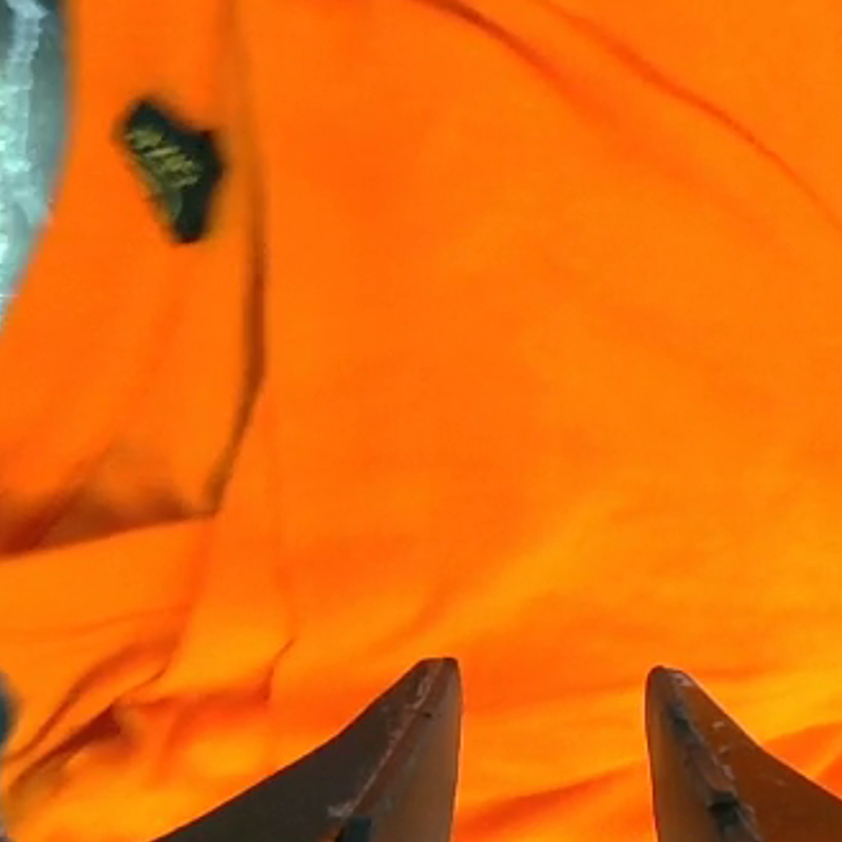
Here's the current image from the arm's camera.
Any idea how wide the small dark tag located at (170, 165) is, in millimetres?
13 millimetres
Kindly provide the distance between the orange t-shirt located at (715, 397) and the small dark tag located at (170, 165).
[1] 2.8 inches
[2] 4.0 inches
[2] 4.0 inches
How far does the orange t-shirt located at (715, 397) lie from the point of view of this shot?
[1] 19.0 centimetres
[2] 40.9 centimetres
[1] 19.0 centimetres
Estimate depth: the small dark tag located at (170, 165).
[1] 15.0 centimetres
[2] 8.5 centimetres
[1] 15.0 centimetres
